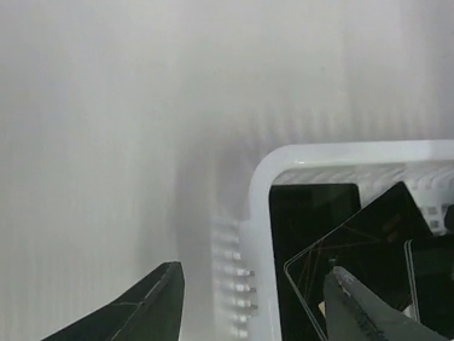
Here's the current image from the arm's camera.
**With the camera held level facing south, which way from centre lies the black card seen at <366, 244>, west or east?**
West.

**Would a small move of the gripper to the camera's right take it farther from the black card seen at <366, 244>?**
No.

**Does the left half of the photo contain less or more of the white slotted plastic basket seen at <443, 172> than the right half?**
Less.

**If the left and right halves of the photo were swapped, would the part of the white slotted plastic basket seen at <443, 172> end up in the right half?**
No.

